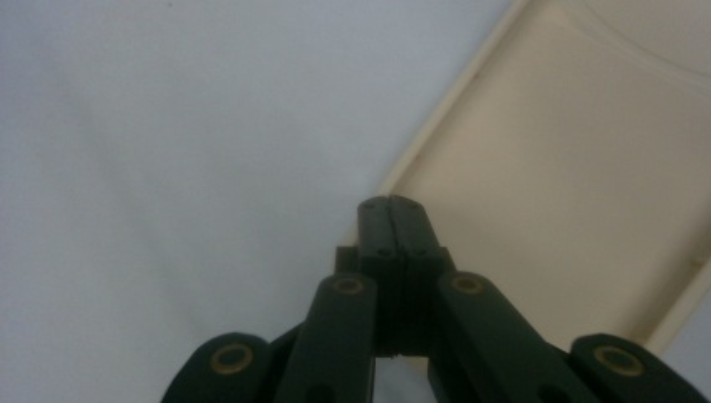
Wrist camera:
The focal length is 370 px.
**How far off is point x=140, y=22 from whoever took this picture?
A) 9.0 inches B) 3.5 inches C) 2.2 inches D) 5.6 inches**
D

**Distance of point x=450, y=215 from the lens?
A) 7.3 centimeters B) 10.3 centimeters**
B

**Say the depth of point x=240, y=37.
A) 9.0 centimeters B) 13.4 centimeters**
B

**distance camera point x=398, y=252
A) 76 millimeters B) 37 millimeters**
A

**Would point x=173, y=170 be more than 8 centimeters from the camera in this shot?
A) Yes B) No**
A

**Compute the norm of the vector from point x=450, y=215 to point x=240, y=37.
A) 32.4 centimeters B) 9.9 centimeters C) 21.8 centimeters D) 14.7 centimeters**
B

